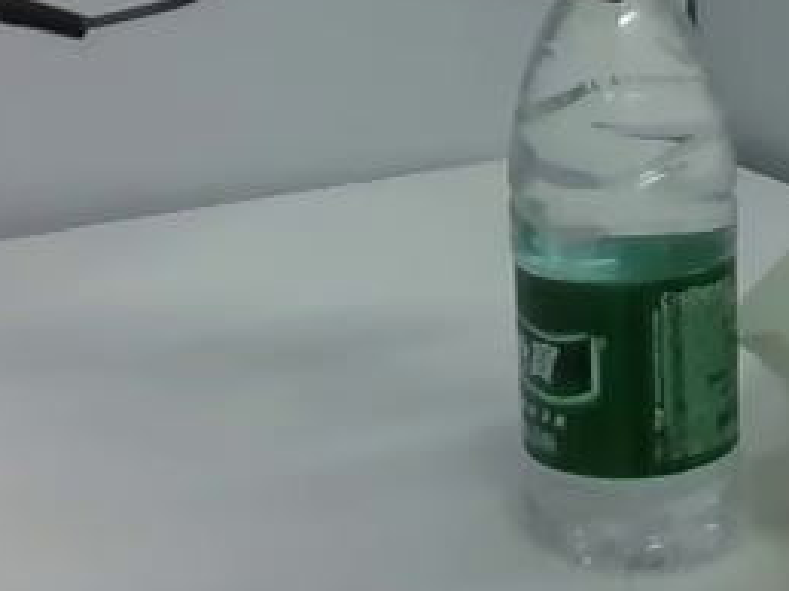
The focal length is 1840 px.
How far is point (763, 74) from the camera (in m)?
0.892
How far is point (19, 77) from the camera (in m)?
0.824
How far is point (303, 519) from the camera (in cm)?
52.6
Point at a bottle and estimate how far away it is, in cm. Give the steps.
Pixel: (622, 156)
Edges: (514, 229), (736, 223)
Span in the image = sqrt((736 - 514)**2 + (229 - 223)**2) = 222 px
Physical span ~ 5.7 cm
Depth = focal length * physical span / span in the image = 1840 * 5.7 / 222 = 47.2 cm
